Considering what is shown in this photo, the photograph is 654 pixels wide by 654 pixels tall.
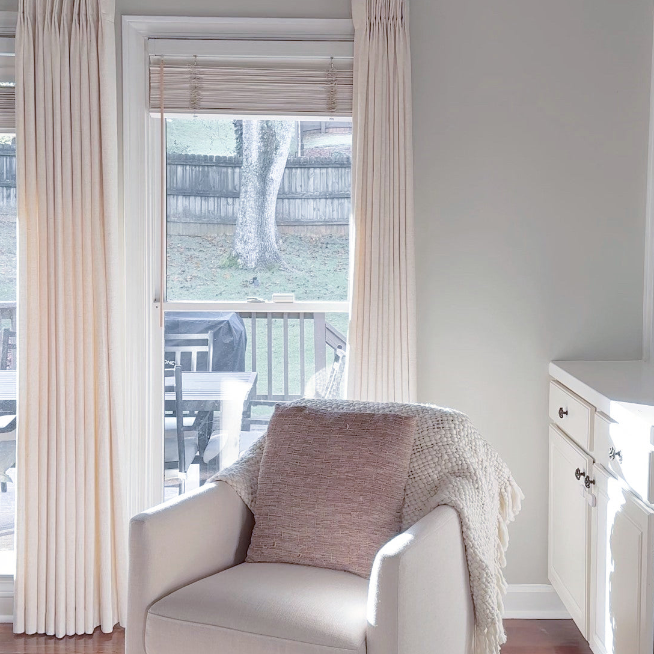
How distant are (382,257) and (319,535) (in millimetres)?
1072

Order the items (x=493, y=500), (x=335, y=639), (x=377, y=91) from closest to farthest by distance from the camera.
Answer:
(x=335, y=639) < (x=493, y=500) < (x=377, y=91)

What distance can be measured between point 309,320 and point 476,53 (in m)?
1.12

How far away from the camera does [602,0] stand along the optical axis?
2757 mm

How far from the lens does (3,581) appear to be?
117 inches

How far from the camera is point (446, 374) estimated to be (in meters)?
2.90

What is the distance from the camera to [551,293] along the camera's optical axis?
2.85 metres

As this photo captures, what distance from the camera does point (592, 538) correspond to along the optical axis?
2.28 meters

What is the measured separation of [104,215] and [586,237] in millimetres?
1700

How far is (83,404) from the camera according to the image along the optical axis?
9.20ft

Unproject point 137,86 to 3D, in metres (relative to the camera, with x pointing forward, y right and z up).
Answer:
(2.85, -0.67, 0.86)

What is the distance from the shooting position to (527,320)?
113 inches

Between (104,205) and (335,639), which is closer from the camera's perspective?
(335,639)

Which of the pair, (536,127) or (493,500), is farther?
(536,127)

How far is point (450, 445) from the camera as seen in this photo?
2.15m

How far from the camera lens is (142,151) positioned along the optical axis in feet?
9.48

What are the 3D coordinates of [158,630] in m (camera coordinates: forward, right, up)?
(1.86, -0.39, -0.70)

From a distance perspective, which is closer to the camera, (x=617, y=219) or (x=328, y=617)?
(x=328, y=617)

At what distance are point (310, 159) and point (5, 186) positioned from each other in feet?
3.68

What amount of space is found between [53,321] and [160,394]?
0.47 metres

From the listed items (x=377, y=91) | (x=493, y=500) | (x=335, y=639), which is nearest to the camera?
(x=335, y=639)

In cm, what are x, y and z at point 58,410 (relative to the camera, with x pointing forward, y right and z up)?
(281, -94, -29)

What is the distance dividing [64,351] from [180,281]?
1.57 feet
